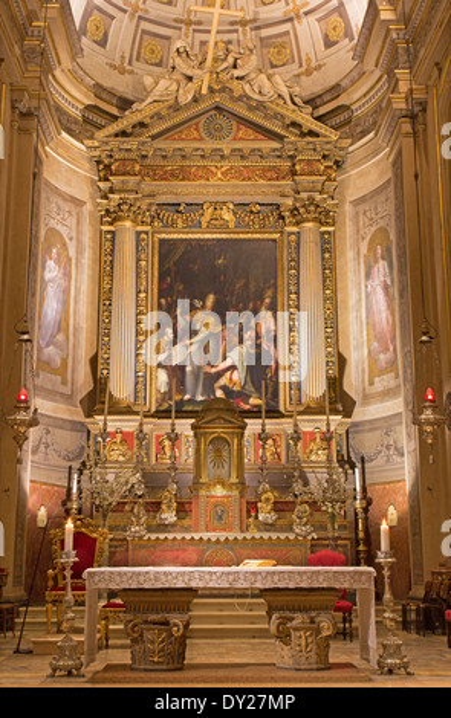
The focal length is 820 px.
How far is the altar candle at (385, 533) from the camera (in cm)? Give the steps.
Endpoints: (384, 518), (384, 553)
True size ≈ 26.8 cm
Size in pixels = 553 - 518 = 35 px
Distance from the camera = focal length × true size / size in pixels = 820 × 26.8 / 35 = 627.9 cm
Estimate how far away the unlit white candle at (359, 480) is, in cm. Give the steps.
Endpoints: (358, 465), (359, 499)
True size ≈ 46.7 cm
Size in pixels = √((359 - 358)² + (499 - 465)²) = 34 px
Distance from the camera = focal length × true size / size in pixels = 820 × 46.7 / 34 = 1126.3 cm
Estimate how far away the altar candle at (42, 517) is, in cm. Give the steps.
Endpoints: (42, 505), (42, 529)
True size ≈ 33.1 cm
Size in pixels = 529 - 505 = 24 px
Distance from the camera = focal length × true size / size in pixels = 820 × 33.1 / 24 = 1130.9 cm
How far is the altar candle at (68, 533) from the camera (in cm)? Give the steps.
Endpoints: (69, 517), (68, 554)
True size ≈ 28.3 cm
Size in pixels = √((69 - 68)² + (554 - 517)²) = 37 px
Distance from the camera = focal length × true size / size in pixels = 820 × 28.3 / 37 = 627.2 cm
